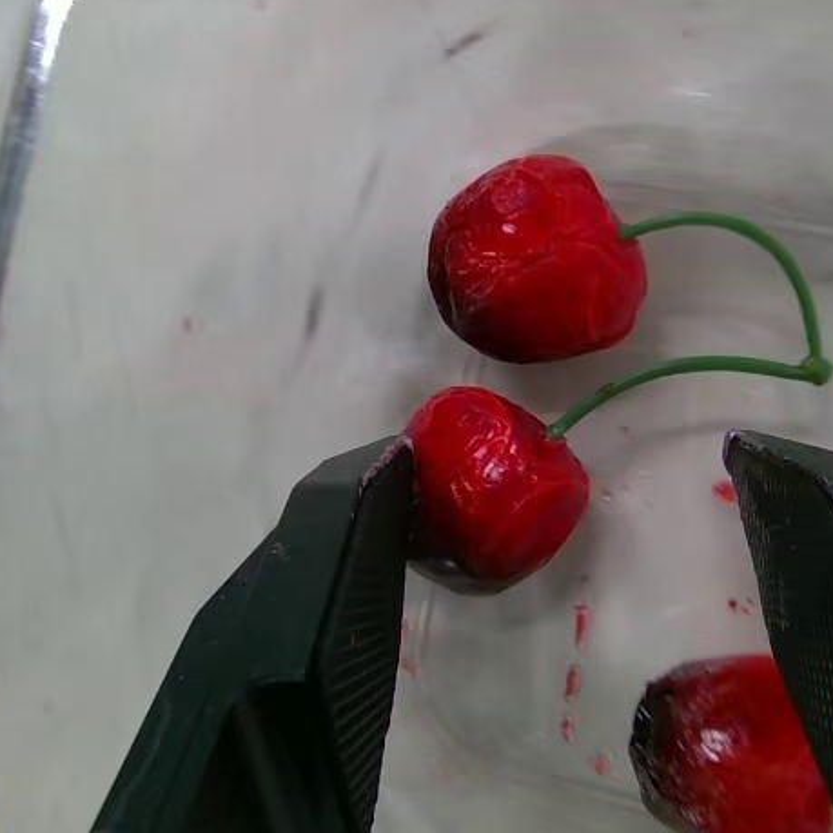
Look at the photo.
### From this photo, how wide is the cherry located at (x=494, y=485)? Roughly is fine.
about 3cm

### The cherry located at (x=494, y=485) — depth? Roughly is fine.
about 10cm

